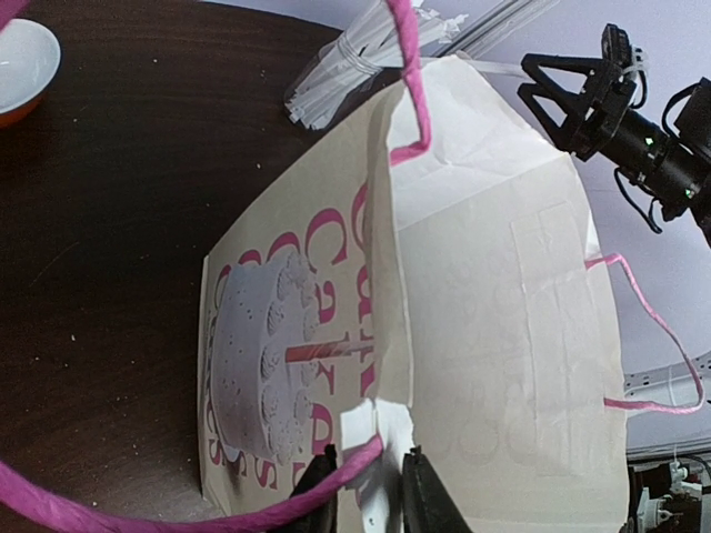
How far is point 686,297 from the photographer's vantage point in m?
0.534

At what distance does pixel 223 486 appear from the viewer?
201 mm

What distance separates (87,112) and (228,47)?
21.1cm

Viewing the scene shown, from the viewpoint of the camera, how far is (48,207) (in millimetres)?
226

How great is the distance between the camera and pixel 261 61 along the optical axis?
0.425 metres

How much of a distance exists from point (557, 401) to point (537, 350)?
0.101 feet

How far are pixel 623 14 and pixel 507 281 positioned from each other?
2.358ft

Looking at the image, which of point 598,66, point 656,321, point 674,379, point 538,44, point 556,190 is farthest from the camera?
point 538,44

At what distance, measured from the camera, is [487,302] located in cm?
20.9

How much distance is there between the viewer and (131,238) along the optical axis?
10.67 inches

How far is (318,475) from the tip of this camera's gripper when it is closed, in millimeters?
22

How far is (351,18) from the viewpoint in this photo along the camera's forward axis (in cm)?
55.9

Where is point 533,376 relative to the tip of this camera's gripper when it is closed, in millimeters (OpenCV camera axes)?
(91, 2, 92)

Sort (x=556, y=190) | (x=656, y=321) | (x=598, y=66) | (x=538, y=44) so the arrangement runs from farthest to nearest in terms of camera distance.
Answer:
1. (x=538, y=44)
2. (x=656, y=321)
3. (x=598, y=66)
4. (x=556, y=190)

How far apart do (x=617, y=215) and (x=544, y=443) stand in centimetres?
62.2

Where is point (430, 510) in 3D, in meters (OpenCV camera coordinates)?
(0.013, 0.046, 0.063)

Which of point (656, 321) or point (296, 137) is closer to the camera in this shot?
point (296, 137)

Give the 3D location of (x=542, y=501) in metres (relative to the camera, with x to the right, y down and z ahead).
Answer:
(0.094, 0.119, 0.159)

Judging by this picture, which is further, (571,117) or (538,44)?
(538,44)

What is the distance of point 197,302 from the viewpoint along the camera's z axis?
0.969 ft

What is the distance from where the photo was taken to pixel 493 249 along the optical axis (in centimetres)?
20.8

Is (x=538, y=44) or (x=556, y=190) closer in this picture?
(x=556, y=190)

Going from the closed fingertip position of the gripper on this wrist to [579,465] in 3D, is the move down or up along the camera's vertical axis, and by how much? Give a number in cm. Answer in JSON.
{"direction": "down", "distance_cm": 4.7}

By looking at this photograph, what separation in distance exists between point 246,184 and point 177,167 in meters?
0.075

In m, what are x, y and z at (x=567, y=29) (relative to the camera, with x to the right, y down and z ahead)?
(0.412, -0.508, 0.573)

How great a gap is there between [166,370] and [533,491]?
0.886ft

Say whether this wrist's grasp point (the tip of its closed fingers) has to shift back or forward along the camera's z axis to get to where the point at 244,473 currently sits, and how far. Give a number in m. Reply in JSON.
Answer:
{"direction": "forward", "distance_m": 0.081}
